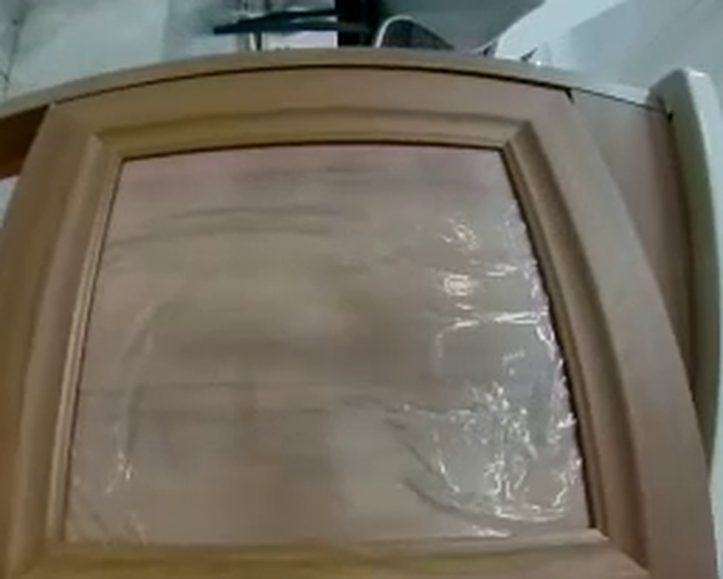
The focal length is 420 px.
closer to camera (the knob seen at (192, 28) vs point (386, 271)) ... Not visible
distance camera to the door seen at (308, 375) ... 13.6 cm
